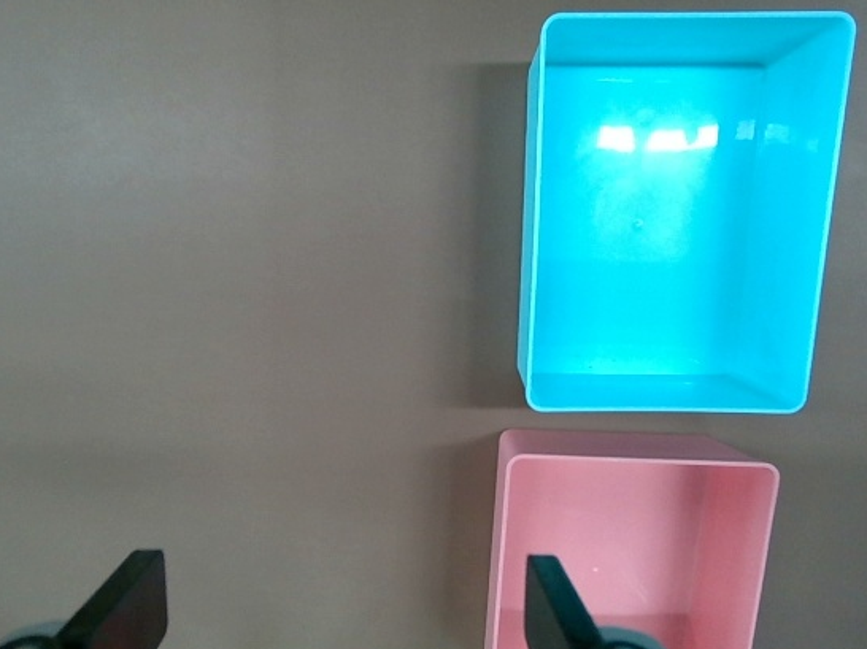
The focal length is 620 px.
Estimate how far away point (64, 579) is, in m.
0.68
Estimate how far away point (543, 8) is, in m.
0.56
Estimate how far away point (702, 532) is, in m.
0.64
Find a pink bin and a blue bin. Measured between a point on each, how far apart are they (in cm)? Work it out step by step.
Pink bin: pixel (658, 521), depth: about 64.7 cm
Blue bin: pixel (682, 137), depth: about 58.2 cm
Offset across the image: about 38.5 cm
Depth offset = 64.7 - 58.2 = 6.5 cm
Total distance = sqrt(offset across the image^2 + depth offset^2) = sqrt(38.5^2 + 6.5^2) = 39.0 cm
